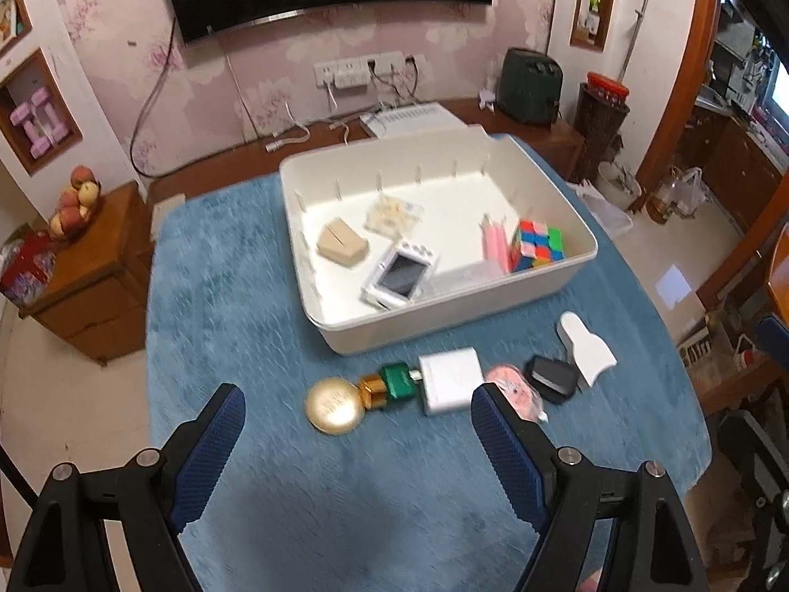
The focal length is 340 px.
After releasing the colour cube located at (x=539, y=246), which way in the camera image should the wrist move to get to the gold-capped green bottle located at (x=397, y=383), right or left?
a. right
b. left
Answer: b
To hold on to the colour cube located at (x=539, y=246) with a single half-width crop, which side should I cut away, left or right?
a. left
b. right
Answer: a
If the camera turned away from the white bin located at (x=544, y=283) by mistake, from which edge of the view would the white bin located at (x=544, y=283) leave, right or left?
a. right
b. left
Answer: a
